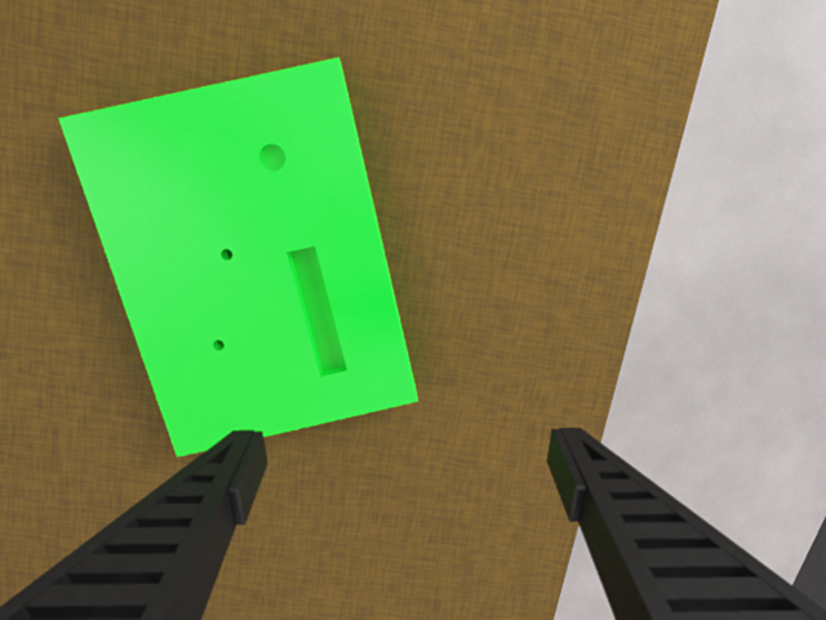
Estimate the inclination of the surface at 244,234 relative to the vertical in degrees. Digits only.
90
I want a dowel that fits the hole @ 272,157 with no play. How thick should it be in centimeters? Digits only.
1
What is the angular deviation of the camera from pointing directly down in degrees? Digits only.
12
